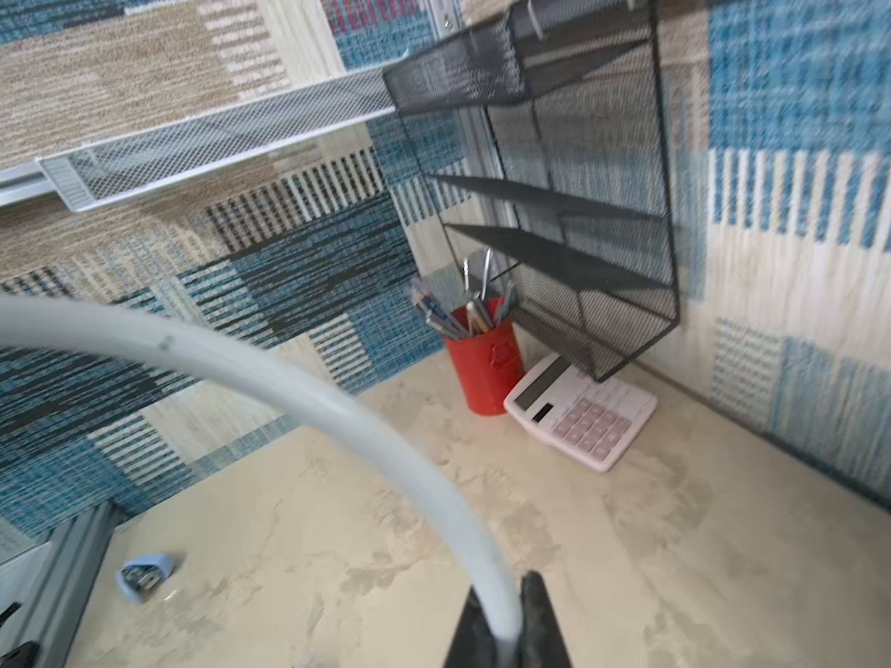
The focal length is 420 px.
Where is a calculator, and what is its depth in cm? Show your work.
Position in the image: (579, 415)
Edge pixels: (523, 378), (634, 438)
Apparent span = √((634 − 523)² + (438 − 378)²) = 126 px
True span ≈ 14.9 cm
Distance = focal length × true span / apparent span = 420 × 14.9 / 126 = 49.7 cm
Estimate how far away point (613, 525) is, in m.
0.391
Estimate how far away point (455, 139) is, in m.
0.688
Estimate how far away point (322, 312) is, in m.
0.690
